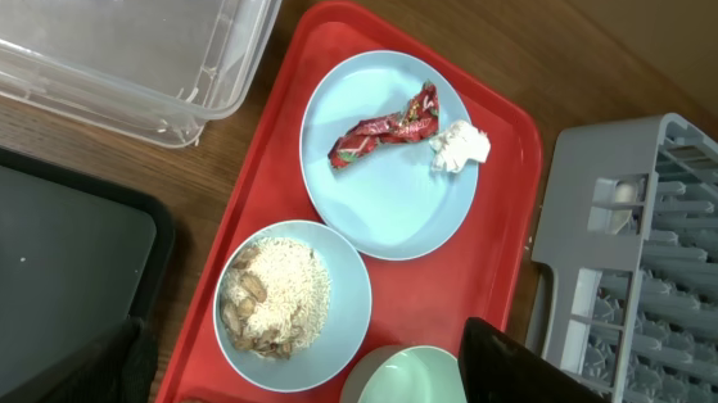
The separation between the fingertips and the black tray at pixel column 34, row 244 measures 25.1cm.
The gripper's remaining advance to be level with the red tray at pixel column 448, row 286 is 25.2cm.
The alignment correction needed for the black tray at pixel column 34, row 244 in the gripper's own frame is 17.9cm to the left and 7.8cm down.
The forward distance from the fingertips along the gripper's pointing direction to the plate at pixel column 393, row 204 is 26.6cm.
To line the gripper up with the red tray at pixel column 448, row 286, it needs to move 13.7cm to the right.
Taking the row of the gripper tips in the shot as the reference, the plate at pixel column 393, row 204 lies above it.
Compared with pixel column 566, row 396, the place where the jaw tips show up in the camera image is higher.
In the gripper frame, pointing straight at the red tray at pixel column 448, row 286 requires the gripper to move down.
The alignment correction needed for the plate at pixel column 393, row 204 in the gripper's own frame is 7.8cm to the right and 10.5cm down.
